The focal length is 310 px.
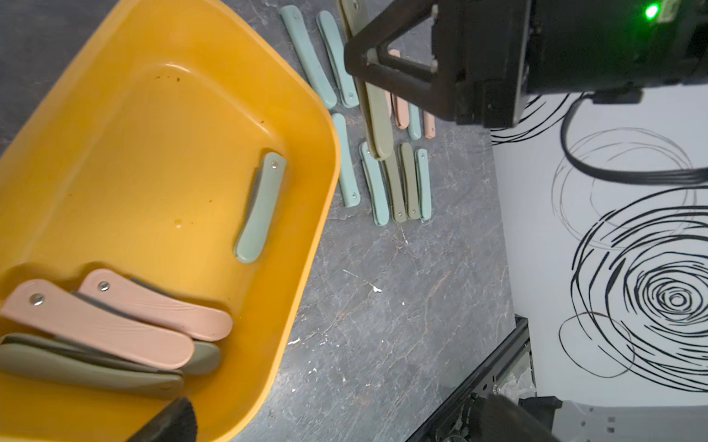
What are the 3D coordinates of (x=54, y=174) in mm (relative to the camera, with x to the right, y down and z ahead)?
(-175, -26, 171)

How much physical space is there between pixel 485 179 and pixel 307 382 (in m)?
0.494

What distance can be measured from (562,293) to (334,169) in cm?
61.5

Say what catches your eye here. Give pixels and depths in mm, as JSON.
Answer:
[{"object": "green lamp", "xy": [651, 11], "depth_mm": 117}]

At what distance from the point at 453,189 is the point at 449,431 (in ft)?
1.120

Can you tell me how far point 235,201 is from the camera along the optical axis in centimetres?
25.2

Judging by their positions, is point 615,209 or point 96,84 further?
point 615,209

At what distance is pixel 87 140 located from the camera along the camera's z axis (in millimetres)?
188

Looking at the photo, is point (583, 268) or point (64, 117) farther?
point (583, 268)

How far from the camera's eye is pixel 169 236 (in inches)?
8.45

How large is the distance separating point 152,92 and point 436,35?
19.7 centimetres

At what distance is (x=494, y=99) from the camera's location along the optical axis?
0.140m

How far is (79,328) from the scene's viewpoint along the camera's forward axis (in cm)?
16.2

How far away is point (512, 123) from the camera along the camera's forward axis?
14.2cm

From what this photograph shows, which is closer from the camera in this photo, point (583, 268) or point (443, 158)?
point (443, 158)

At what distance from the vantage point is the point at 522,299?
69.1cm

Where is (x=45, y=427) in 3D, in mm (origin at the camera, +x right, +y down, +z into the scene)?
(-140, 88, 126)

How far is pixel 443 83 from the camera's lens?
14.9 cm
